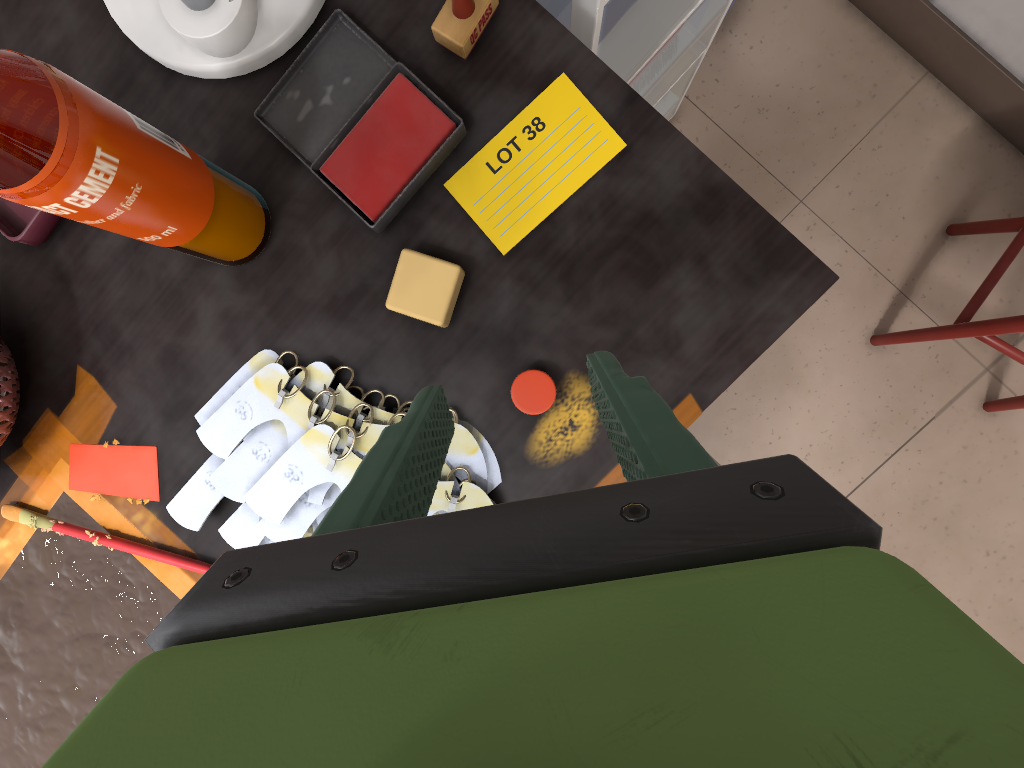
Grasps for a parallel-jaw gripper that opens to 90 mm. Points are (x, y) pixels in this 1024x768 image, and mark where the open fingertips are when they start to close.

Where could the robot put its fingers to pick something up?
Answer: [[387, 277], [470, 304]]

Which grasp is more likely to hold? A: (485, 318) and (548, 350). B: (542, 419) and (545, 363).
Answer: B

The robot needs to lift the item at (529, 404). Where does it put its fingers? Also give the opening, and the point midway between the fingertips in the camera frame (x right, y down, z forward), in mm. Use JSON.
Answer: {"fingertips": [[503, 373], [564, 408]], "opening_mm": 57, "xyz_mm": [18, 6, 329]}

